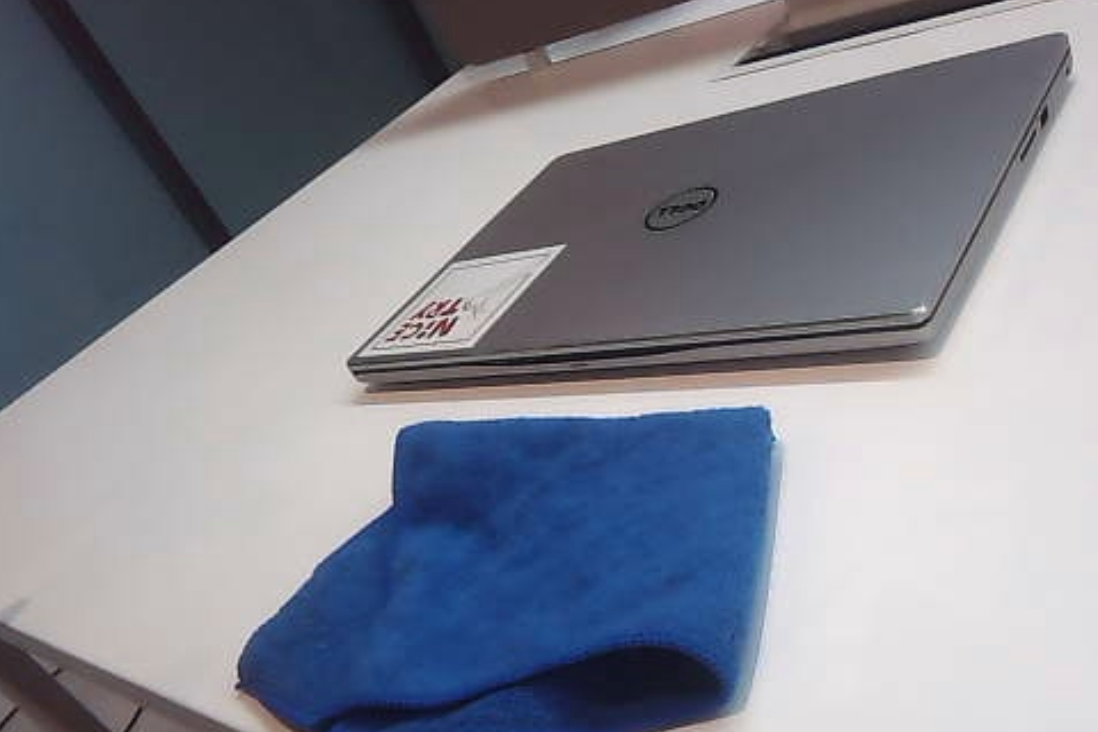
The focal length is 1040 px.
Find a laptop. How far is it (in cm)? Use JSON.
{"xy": [790, 223], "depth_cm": 45.4}
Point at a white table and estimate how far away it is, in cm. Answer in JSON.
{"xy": [1064, 577], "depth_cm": 26.7}
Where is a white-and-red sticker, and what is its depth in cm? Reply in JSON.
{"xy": [463, 303], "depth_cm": 54.8}
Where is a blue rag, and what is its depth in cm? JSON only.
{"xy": [550, 577], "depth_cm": 33.5}
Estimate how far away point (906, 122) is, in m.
0.485
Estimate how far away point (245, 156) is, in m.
2.920
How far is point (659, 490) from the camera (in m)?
0.346
